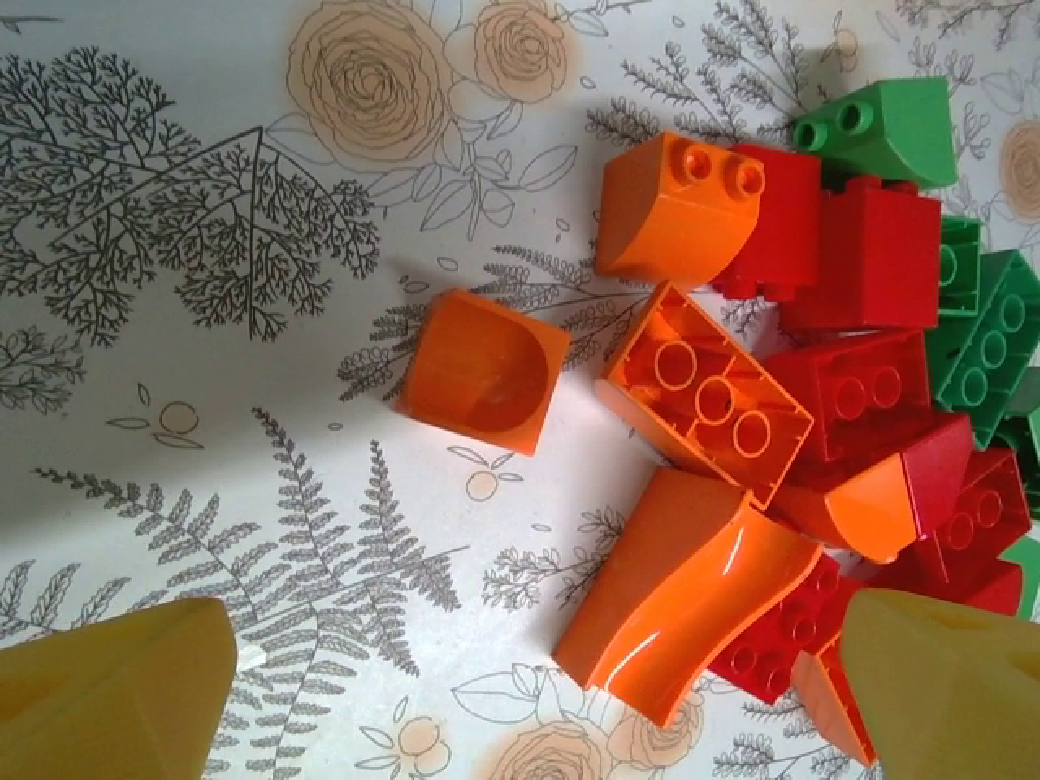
Which way would a fan aimed from the curved orange brick at (691, 593) at the single orange brick at (485, 371) push the air, right or left as seen by the camera?
Answer:
left
With left and right reversed by mistake, which of the single orange brick at (485, 371) or the curved orange brick at (691, 593) would be picked as 'the one on the right'?
Answer:
the single orange brick
If you slide a card upward over the picture from the bottom, which of the curved orange brick at (691, 593) or the single orange brick at (485, 371) disappears later?
Answer:
the single orange brick
Viewing this photo on a small screen that starts at the top and scrolls down, which of the curved orange brick at (691, 593) or the single orange brick at (485, 371) comes into view first?
Answer:
the single orange brick
